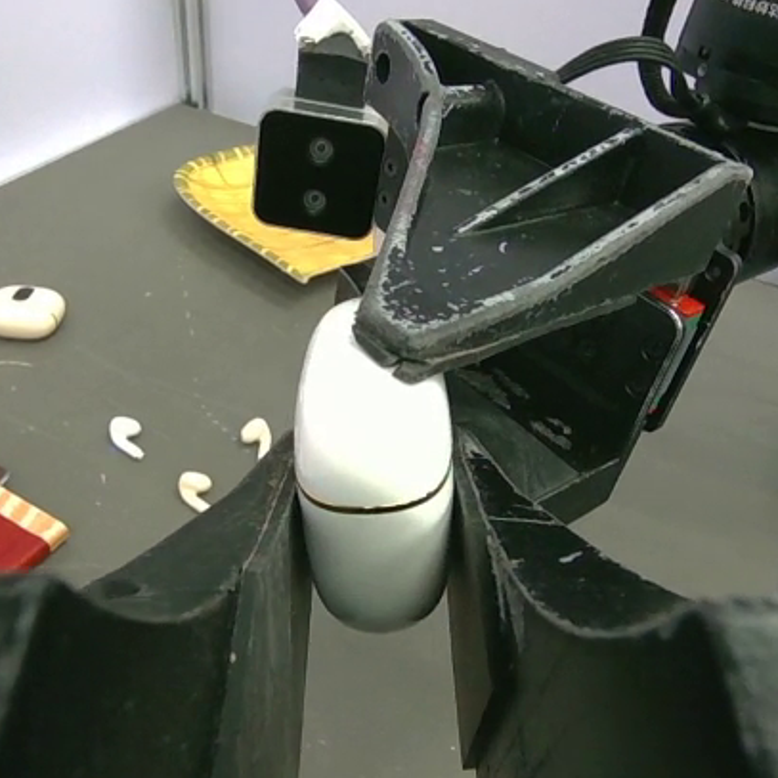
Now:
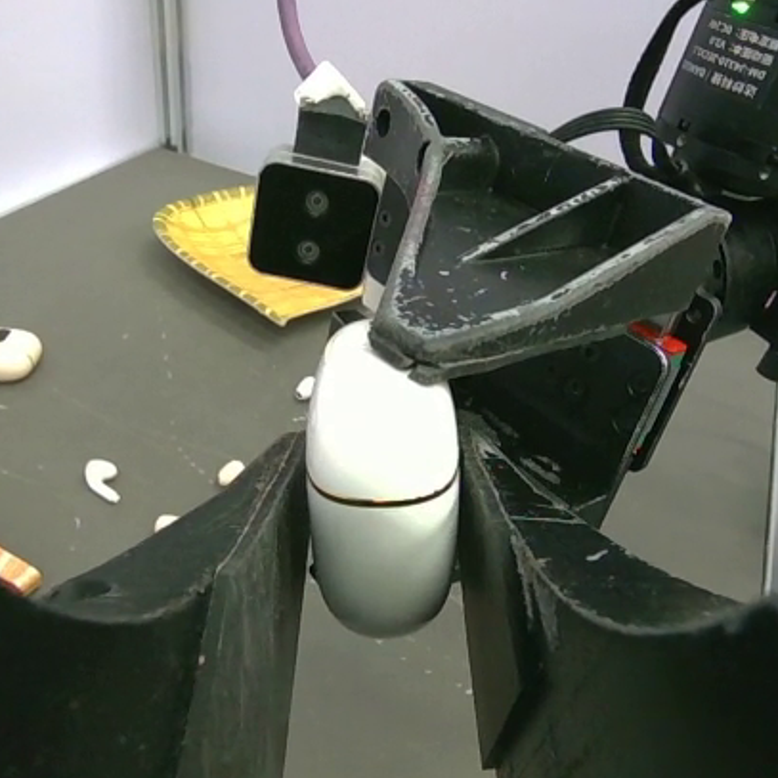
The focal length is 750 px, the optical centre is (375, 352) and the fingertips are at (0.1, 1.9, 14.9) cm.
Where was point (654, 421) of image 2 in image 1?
[669, 383]
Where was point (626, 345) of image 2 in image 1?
[638, 309]
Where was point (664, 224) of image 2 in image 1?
[677, 185]
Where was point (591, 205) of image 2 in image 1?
[600, 161]
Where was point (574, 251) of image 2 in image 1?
[582, 211]
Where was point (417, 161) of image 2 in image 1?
[416, 114]
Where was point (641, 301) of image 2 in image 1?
[650, 271]
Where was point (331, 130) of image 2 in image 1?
[333, 72]
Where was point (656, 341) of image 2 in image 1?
[671, 302]
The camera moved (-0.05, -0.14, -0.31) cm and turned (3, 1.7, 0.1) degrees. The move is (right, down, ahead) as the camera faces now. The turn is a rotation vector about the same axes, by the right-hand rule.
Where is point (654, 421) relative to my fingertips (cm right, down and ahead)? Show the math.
Same point in image 1: (669, 383)
Lens distortion: small
Without the rotation = (669, 383) rotated by (-3, -1.7, -0.1) degrees = (645, 421)
Disparity in x = 645 − 654 = -9 px, too small to triangulate
Depth ≈ 18.0 cm
Right of the camera = (x − centre x) × depth ÷ focal length = (654 − 375) × 18.0 ÷ 750 = 6.7 cm
Down from the camera = (y − centre y) × depth ÷ focal length = (421 − 352) × 18.0 ÷ 750 = 1.7 cm
From the fingertips = (right, down, depth) − fingertips = (6.7, 1.7, 18.0) − (0.1, 1.9, 14.9) = (6.6, -0.2, 3.1) cm
Between the fingers? no
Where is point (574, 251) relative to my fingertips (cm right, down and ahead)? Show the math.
Same point in image 1: (582, 211)
Lens distortion: too large to triangulate
Depth ≈ 15.6 cm
Right of the camera = (x − centre x) × depth ÷ focal length = (574 − 375) × 15.6 ÷ 750 = 4.1 cm
Down from the camera = (y − centre y) × depth ÷ focal length = (251 − 352) × 15.6 ÷ 750 = -2.1 cm
From the fingertips = (right, down, depth) − fingertips = (4.1, -2.1, 15.6) − (0.1, 1.9, 14.9) = (4.0, -4.0, 0.7) cm
Between the fingers? no
